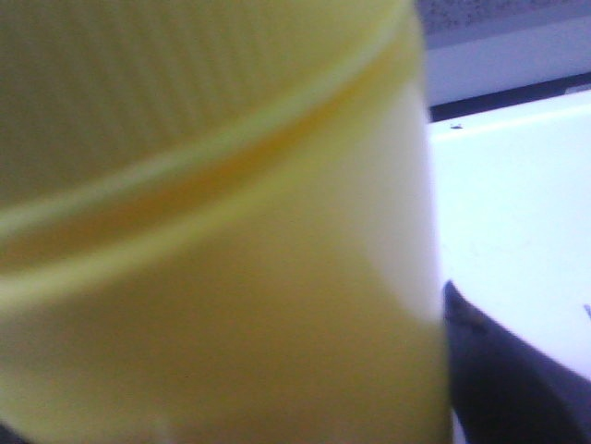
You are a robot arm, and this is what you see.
How much up-down offset separates the ribbed yellow bottle from the TCP's approach line in the tool frame? Tell me briefly. -> Around 0.7 inches up, I think.
fingertips to the ribbed yellow bottle, forward component along the tool axis only? Tell me briefly. -> 0.2 inches in the pointing direction.
The ribbed yellow bottle sits on which side of the fingers, left or right? Tell me briefly. -> Left.
